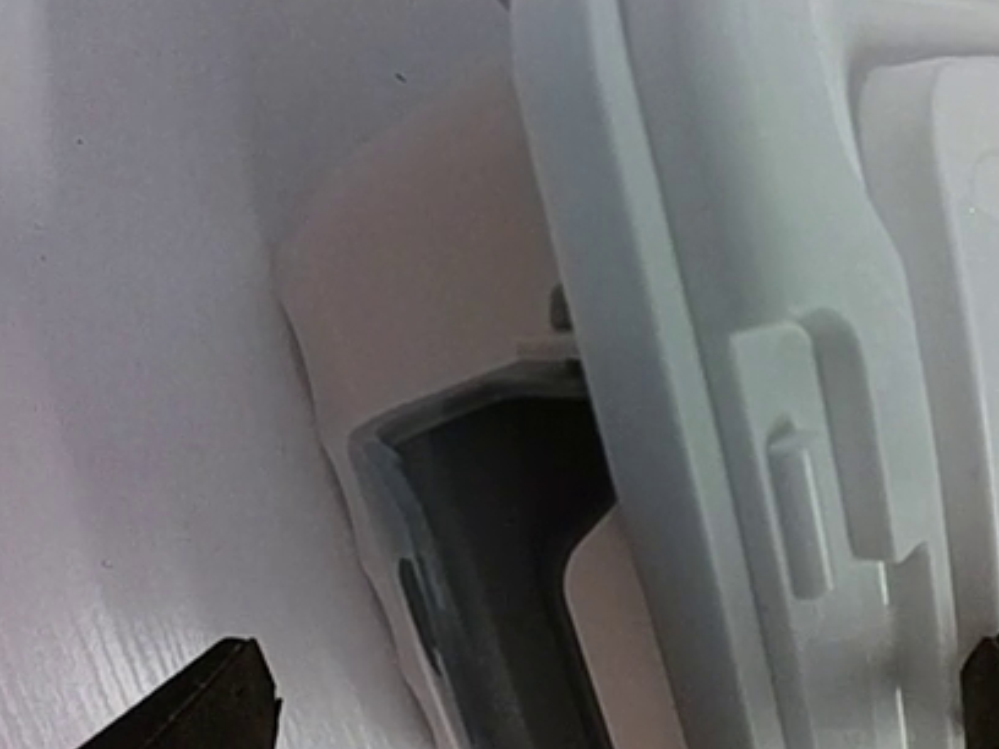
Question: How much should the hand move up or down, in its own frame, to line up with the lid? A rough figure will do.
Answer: 7 cm up

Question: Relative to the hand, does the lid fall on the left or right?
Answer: right

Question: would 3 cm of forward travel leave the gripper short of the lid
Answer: no

